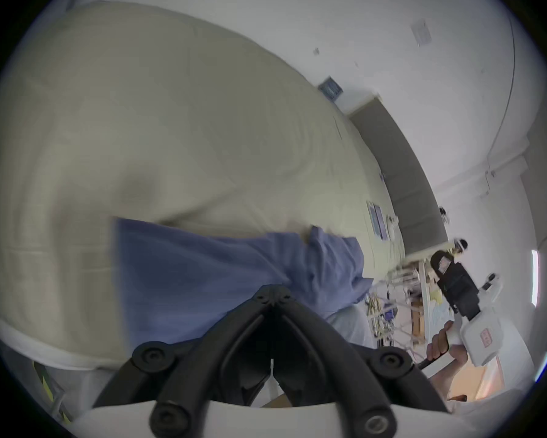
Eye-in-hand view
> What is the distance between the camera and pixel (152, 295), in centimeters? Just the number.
12.5
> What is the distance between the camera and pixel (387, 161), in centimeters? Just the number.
91.7
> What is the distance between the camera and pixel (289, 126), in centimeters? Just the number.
41.9
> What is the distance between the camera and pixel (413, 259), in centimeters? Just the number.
75.2
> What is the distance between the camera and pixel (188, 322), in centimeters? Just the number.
13.9
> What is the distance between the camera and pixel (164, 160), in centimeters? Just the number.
17.7
